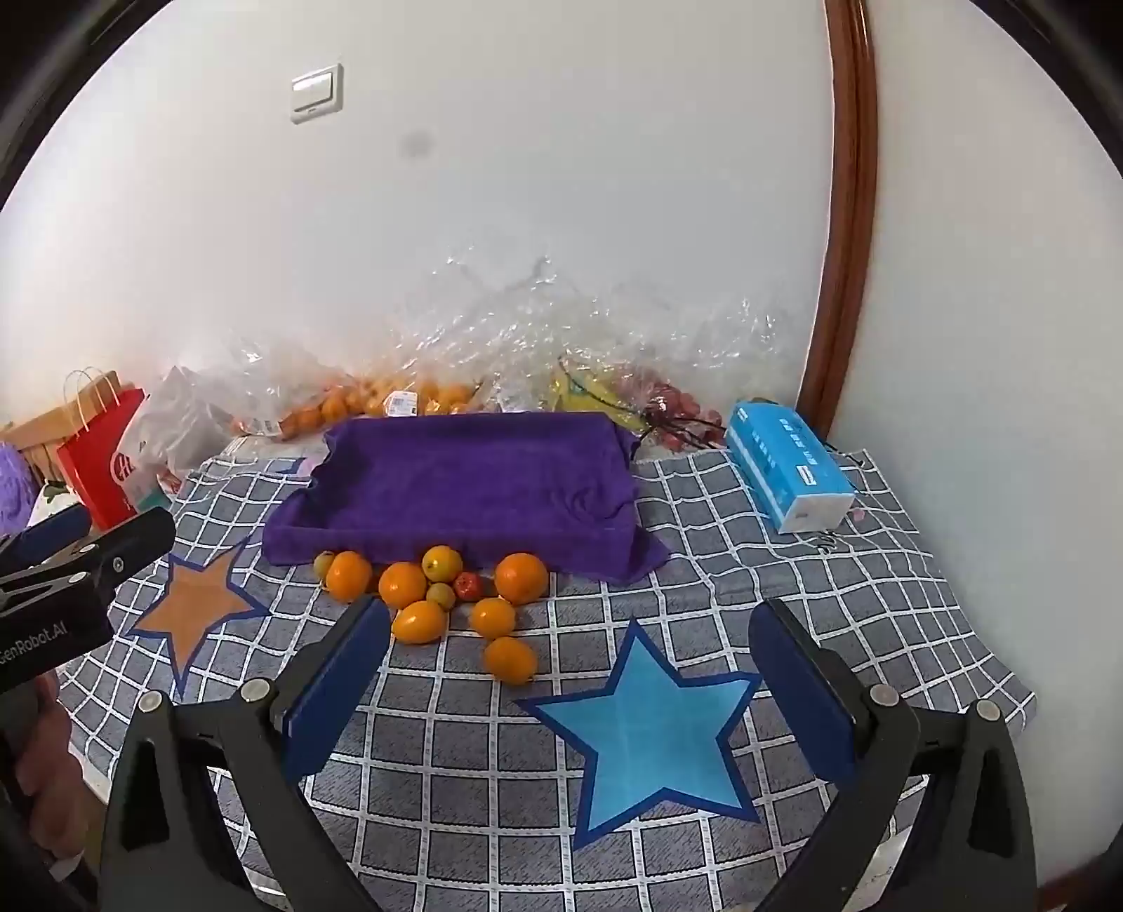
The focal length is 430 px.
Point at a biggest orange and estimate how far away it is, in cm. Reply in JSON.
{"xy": [520, 574], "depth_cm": 32.2}
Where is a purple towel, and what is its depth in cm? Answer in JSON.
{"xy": [540, 483], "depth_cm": 45.8}
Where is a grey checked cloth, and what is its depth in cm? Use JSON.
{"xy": [446, 796], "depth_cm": 20.6}
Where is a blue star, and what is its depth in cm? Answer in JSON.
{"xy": [653, 732], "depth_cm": 24.5}
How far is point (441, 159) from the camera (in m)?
0.446
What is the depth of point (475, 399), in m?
0.554
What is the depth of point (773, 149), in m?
0.440
